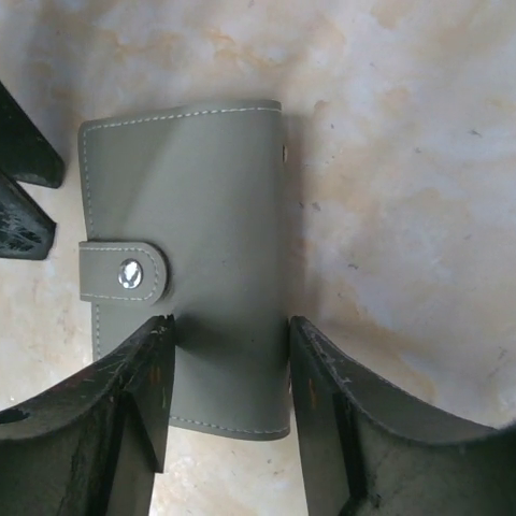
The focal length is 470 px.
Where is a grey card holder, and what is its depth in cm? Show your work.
Position in the image: (183, 163)
Edges: (178, 108), (186, 427)
Size in the image = √((186 - 178)² + (427 - 108)²) = 319 px
True size ≈ 10.1 cm
Distance = focal length · true size / size in the image = 470 · 10.1 / 319 = 14.9 cm
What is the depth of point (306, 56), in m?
0.147
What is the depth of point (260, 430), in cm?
14.2
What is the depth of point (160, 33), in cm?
16.9
